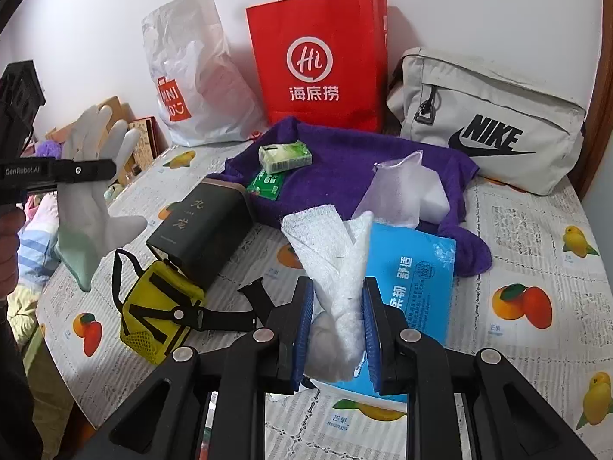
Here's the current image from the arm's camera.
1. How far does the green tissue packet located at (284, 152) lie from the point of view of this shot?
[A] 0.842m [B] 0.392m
[B]
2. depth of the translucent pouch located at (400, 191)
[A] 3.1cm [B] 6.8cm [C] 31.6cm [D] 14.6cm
[C]
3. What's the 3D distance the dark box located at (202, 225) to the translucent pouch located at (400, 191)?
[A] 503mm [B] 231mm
[B]
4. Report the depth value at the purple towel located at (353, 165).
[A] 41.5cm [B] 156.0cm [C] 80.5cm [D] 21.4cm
[A]
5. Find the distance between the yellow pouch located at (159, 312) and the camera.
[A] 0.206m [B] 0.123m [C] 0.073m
[A]
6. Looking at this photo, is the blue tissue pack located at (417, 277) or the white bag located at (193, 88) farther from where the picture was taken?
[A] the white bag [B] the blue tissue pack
[A]
